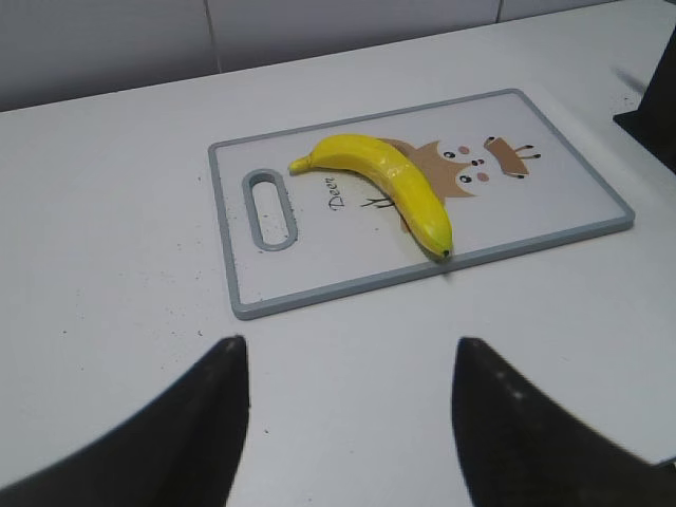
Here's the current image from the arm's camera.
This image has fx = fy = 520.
(1) How long is the cutting board at (311, 238), measured along its longest visible side? In metres, please. A rough figure will do.
Solution: 0.36 m
